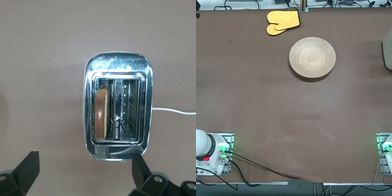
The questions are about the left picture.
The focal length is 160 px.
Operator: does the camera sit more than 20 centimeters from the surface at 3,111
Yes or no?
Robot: yes
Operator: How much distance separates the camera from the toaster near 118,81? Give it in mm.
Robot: 343 millimeters
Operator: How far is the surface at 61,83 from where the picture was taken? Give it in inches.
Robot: 20.8 inches
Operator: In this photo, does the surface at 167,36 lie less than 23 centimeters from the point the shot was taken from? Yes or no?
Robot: no
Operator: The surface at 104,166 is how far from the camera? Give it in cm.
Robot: 56.7 centimeters
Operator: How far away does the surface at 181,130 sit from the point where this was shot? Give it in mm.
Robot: 544 millimeters
